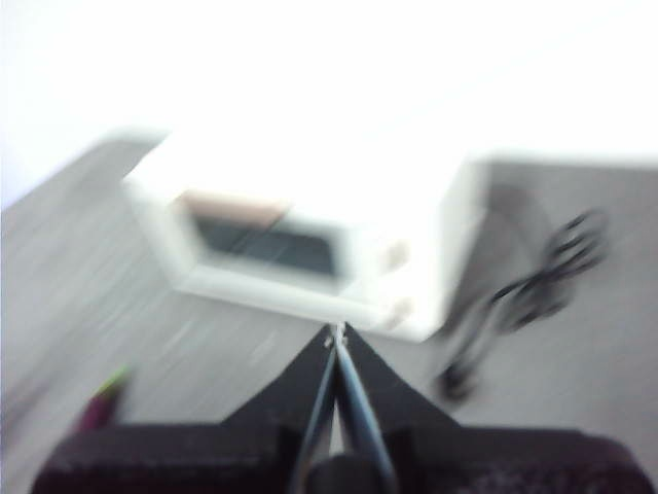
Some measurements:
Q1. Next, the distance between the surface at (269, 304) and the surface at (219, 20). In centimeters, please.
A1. 50.6 cm

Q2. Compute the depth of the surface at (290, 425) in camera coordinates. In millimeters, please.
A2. 75 mm

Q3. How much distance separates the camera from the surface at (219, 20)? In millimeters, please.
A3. 795 mm

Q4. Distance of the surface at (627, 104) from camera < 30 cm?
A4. no

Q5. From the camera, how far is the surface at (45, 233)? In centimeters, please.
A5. 85.2 cm

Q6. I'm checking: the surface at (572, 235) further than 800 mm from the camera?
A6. no

